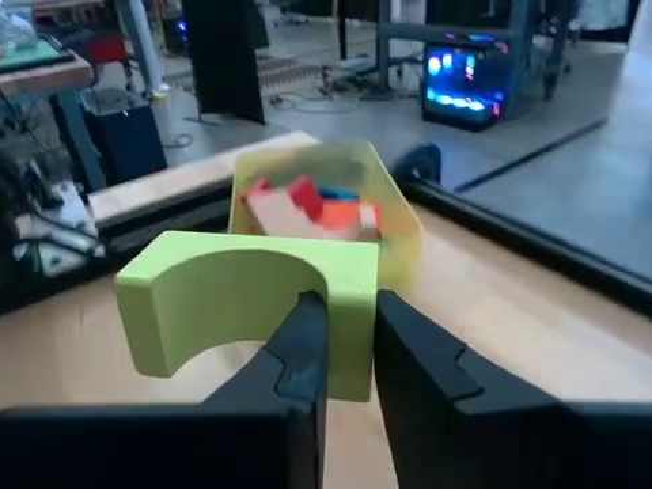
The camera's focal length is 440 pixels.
<question>What's the distance from my viewpoint to the yellow-green arch block located at 223,291?</question>
<answer>0.11 metres</answer>
<question>Check which of the point at 228,159 and the point at 189,110 is farther from the camera.</question>
<answer>the point at 189,110</answer>
<question>What's the distance from my viewpoint to the point at 325,112?</question>
<answer>3.45 metres</answer>
<question>Is it the point at 531,307 or the point at 136,110 that's farther from the camera?</question>
<answer>the point at 136,110</answer>
<question>Quick one: depth of the point at 400,29?</question>
<answer>3.35 metres</answer>
